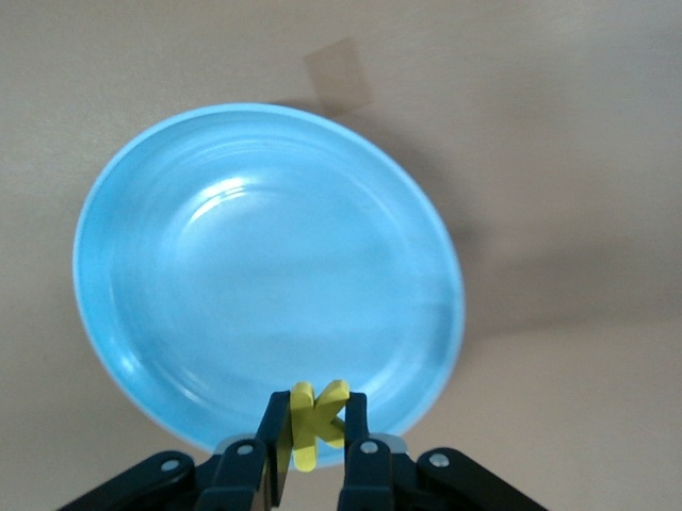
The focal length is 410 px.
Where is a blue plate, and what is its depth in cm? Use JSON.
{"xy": [259, 254], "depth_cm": 21.7}
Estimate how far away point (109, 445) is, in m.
0.284
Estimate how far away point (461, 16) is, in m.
0.176
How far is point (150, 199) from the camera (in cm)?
20.6
